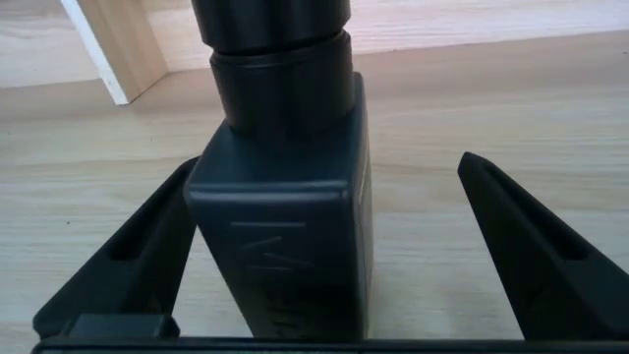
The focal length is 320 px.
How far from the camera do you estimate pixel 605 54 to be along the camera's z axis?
309 millimetres

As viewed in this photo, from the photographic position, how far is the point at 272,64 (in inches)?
2.44

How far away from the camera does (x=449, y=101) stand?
0.28m

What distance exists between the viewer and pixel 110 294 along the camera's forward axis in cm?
6.6

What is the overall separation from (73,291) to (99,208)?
18.9 centimetres

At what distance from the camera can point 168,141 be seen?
292 mm

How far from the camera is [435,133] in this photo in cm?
24.3

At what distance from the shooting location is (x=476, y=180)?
0.354ft

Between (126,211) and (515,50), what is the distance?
15.81 inches

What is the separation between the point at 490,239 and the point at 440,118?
0.18 metres

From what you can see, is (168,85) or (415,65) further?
(168,85)

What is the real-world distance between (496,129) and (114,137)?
34.6cm

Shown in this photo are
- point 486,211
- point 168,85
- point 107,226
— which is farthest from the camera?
point 168,85

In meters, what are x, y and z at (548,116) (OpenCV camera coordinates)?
(0.178, -0.047, 0.243)

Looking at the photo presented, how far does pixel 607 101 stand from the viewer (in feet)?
0.81

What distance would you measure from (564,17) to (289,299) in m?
0.44

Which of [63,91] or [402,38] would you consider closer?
[402,38]

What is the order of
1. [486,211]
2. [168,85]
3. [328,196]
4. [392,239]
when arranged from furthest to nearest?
[168,85]
[392,239]
[486,211]
[328,196]

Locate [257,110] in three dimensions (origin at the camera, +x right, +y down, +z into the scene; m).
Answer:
(-0.012, -0.014, 0.068)

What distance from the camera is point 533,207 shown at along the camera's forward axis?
0.09m

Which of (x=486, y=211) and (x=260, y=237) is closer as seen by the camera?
(x=260, y=237)

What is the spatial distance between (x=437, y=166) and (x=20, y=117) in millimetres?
506

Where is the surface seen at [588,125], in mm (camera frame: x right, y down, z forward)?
(196, -38, 230)
